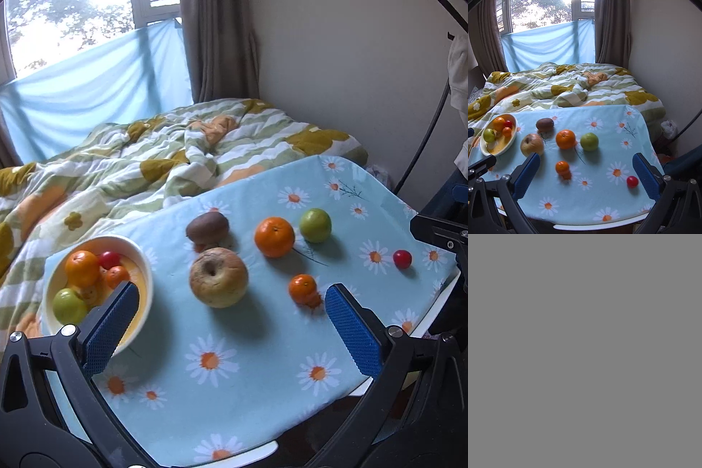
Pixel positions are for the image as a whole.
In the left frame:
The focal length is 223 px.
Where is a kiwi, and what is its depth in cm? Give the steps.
Location: (206, 226)
Edge pixels: (189, 238), (227, 219)
Apparent span = √((227 - 189)² + (238 - 219)²) = 42 px
True span ≈ 6.4 cm
Distance = focal length · true span / apparent span = 223 · 6.4 / 42 = 34.0 cm
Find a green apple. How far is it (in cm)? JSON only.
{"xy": [315, 225], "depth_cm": 30.4}
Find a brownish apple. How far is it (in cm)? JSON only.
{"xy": [218, 277], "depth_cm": 23.9}
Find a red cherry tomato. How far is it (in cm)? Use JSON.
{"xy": [403, 258], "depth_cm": 27.2}
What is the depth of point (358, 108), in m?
0.80
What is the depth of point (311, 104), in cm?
103.5
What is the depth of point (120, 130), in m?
1.02
